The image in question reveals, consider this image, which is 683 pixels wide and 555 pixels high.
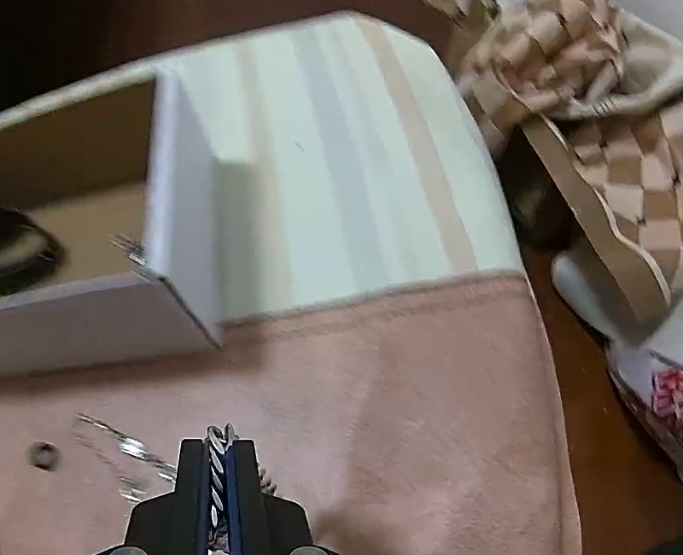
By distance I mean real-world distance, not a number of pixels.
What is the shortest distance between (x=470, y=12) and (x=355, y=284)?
25.05 inches

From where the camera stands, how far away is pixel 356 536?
0.186 meters

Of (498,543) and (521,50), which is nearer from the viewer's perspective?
(498,543)

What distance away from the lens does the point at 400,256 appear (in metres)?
0.245

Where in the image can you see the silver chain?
(218, 484)

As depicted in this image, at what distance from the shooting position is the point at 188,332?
0.210 m

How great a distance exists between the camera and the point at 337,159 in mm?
276

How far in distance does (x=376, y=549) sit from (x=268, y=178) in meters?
0.189

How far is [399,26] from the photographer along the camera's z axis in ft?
3.417

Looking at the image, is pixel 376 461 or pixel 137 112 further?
pixel 137 112

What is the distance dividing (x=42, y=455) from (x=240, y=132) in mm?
207

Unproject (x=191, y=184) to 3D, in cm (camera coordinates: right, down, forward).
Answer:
(-6.5, -4.2, 22.3)

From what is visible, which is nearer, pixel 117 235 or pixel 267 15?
pixel 117 235

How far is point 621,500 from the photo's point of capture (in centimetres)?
55.9

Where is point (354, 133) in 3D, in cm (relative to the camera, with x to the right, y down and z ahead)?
(0.9, -7.9, 28.3)

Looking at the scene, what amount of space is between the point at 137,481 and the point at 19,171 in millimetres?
190

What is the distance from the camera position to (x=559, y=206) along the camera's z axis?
2.107 feet

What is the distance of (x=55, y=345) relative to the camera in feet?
0.673
